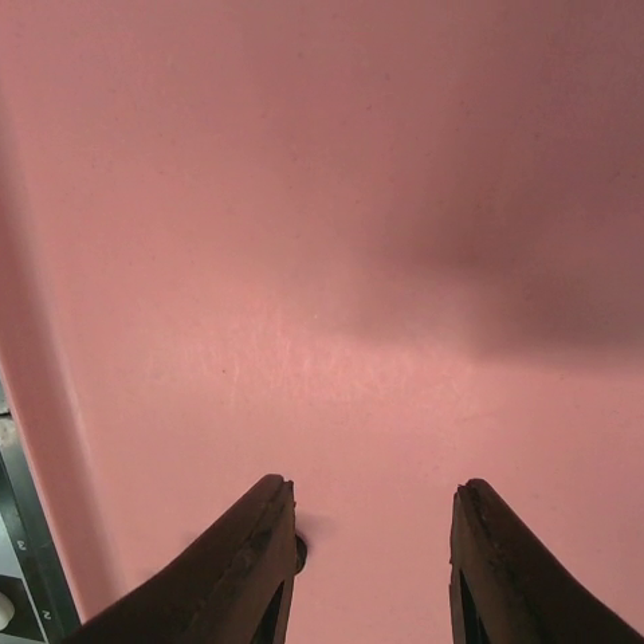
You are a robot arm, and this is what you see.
The planar move that aligns the end effector with the pink tray at pixel 381,254 is 0.0 centimetres right and 3.6 centimetres up.
